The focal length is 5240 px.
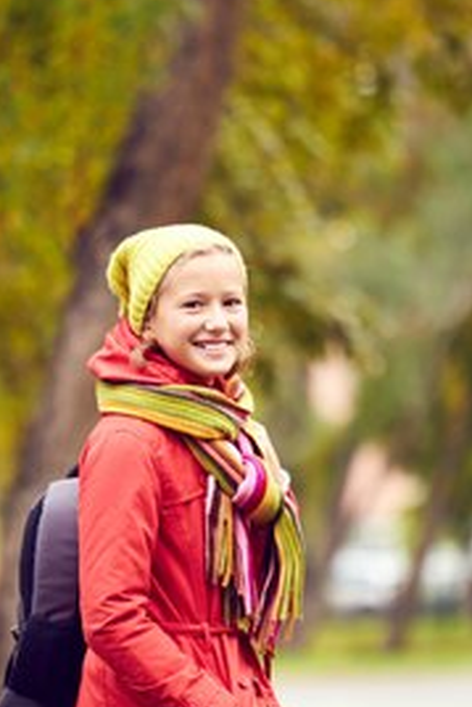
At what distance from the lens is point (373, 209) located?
6965cm

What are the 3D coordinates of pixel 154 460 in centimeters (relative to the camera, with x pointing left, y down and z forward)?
(16, 21, 1014)

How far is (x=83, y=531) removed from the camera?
397 inches

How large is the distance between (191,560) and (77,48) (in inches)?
773

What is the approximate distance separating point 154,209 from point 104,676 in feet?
57.6

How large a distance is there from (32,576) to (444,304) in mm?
60500

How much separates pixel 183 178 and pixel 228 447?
17.7m

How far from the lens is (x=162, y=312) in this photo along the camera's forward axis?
10438 millimetres

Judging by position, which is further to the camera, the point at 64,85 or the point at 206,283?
the point at 64,85

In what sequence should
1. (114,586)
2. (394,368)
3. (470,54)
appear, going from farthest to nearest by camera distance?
(394,368)
(470,54)
(114,586)

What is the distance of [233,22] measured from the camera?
28268mm

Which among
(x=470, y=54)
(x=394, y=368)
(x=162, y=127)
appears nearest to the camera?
(x=162, y=127)

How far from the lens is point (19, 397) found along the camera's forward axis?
39.6 meters

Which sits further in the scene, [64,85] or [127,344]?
[64,85]

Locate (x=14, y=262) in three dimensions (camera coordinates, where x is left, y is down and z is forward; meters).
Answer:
(1.57, -0.64, 37.07)

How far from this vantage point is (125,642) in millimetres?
9839

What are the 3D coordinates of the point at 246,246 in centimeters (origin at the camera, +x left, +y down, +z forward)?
(-7, -71, 3495)

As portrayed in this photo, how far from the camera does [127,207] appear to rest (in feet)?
91.1

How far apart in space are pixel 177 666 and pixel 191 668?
0.05 meters

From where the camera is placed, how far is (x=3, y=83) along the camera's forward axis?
28.7m

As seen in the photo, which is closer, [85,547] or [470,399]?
[85,547]

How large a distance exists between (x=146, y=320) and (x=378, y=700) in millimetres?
43788

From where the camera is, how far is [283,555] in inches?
410
